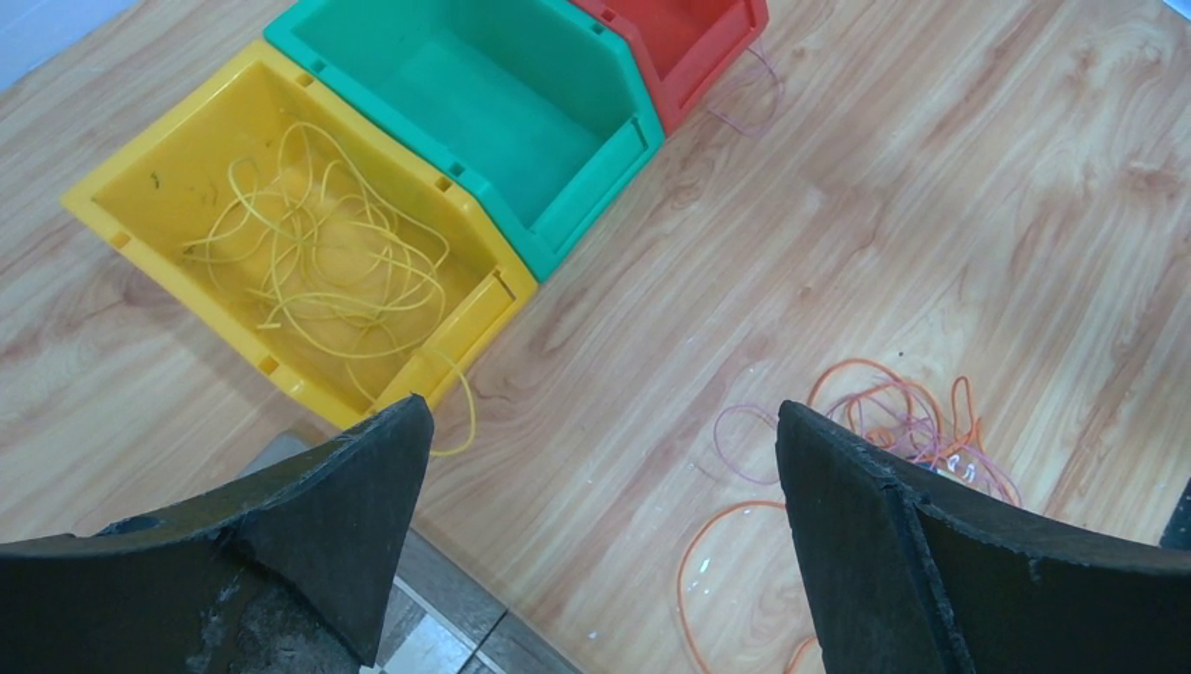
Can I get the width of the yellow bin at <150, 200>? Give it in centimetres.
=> 11.8
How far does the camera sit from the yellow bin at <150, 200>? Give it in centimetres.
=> 29.2
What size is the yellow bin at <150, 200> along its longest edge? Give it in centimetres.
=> 18.3
